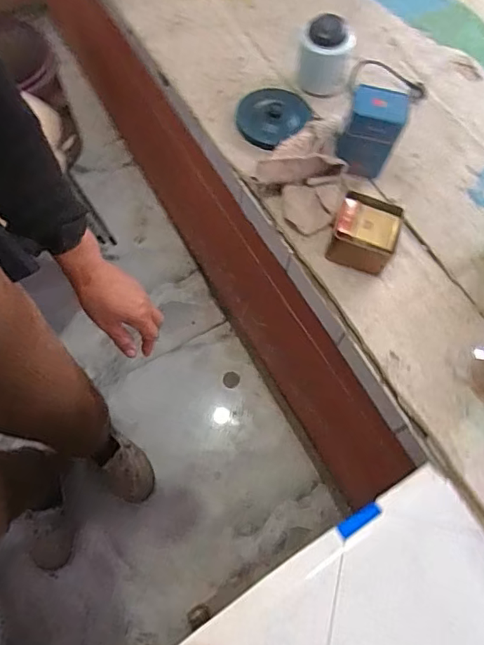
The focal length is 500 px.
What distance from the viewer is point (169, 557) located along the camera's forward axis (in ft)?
3.861

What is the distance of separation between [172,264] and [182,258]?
33mm

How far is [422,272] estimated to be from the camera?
755mm

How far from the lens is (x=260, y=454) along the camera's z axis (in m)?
1.282

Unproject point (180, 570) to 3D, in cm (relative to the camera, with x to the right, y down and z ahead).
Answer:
(-13.0, 53.3, 116.4)

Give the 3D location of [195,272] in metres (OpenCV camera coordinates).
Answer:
(-0.129, -0.151, 1.431)

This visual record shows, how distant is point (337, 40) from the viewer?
799mm

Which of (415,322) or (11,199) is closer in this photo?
(11,199)

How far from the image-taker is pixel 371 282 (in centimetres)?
73.6

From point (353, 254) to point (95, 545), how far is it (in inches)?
35.58

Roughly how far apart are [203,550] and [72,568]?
285mm

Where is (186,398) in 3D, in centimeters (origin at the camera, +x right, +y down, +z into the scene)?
(-14.2, 19.2, 135.4)

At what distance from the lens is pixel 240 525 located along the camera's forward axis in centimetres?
122.6

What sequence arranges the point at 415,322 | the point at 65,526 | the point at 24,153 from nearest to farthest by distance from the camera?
the point at 24,153 → the point at 415,322 → the point at 65,526

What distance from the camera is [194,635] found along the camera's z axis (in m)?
0.501

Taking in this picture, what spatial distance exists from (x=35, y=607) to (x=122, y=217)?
94.8cm

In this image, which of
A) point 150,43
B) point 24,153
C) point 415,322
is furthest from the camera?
point 150,43

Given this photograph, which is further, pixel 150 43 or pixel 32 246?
pixel 150 43

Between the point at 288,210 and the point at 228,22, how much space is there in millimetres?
471

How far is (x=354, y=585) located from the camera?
0.508 metres

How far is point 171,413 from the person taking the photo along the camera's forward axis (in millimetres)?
1340

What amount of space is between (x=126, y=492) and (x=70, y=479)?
0.132 metres
